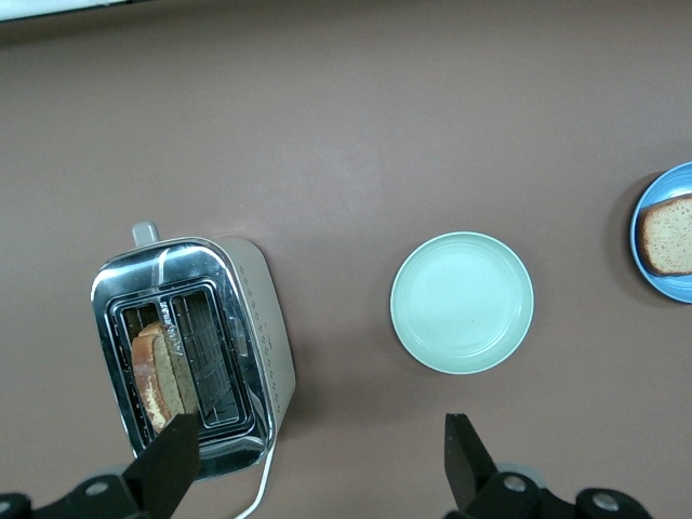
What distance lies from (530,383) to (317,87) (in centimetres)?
52.1

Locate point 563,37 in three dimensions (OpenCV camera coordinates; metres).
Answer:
(0.297, -0.314, 0.575)

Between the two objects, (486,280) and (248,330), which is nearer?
(248,330)

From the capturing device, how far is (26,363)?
0.607 m

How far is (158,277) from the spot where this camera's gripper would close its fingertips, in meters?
0.310

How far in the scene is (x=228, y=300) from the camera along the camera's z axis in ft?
1.372

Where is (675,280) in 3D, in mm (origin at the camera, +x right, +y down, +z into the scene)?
(460, 23, 587)

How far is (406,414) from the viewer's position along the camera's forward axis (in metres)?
0.610

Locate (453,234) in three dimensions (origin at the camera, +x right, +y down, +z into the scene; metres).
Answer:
(0.143, -0.041, 0.574)

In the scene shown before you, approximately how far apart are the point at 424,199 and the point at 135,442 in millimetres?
455

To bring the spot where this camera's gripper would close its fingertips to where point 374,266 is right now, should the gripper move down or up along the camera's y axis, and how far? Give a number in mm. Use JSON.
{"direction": "up", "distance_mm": 59}

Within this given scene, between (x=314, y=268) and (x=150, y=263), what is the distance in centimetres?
23.6

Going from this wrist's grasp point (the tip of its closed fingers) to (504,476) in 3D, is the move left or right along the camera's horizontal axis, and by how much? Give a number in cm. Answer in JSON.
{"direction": "right", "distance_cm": 5.0}

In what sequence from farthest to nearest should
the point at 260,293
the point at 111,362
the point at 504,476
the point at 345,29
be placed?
the point at 345,29
the point at 260,293
the point at 111,362
the point at 504,476

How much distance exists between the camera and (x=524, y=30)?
575 millimetres

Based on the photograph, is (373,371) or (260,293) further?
(373,371)

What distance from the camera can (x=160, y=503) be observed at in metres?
0.120

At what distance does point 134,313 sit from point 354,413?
1.096ft

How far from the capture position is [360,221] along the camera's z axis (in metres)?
0.593

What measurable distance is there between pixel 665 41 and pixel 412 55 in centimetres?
34.9

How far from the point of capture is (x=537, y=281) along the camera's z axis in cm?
59.7

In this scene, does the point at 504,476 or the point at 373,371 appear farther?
the point at 373,371

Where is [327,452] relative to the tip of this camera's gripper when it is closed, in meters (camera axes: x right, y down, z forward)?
(-0.022, 0.215, 0.449)

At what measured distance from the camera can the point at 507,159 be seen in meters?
0.586

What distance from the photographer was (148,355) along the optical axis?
0.379 metres

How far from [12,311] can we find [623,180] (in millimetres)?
896

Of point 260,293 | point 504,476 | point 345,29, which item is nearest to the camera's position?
point 504,476
